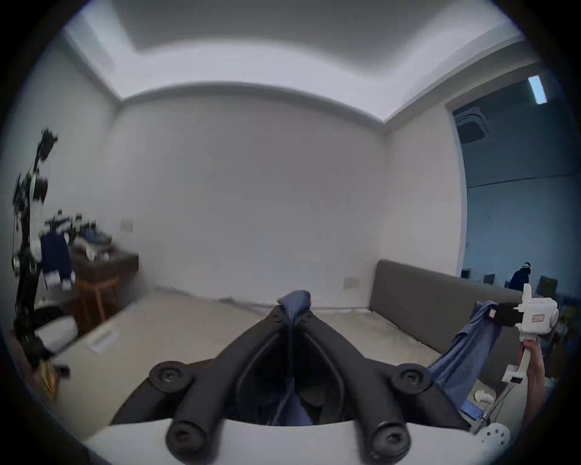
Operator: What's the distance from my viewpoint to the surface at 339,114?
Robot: ~1.40 m
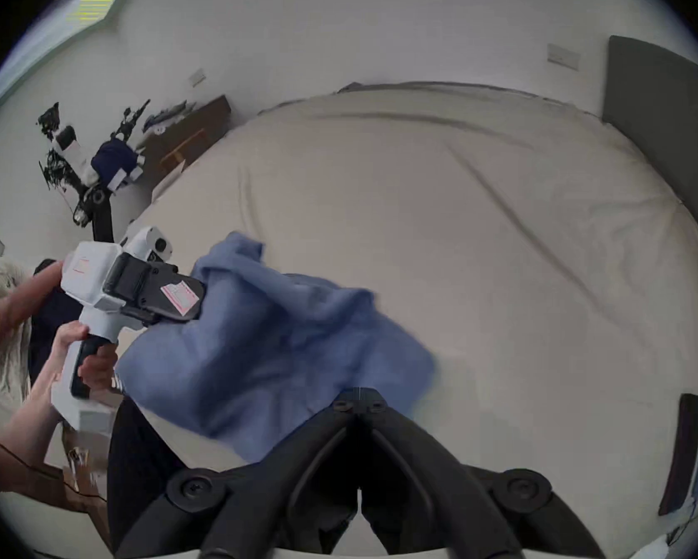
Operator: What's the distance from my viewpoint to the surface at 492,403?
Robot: ~0.15 m
